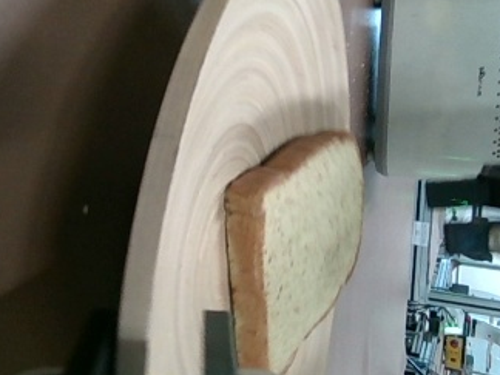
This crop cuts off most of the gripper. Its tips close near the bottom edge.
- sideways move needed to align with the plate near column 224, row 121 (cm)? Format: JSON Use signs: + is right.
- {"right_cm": 2.1}
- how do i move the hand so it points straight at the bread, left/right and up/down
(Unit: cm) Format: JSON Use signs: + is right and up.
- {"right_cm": 5.7, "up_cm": 0.0}
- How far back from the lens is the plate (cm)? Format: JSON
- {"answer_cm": 24.0}
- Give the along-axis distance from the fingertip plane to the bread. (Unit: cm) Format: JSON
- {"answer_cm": 13.2}
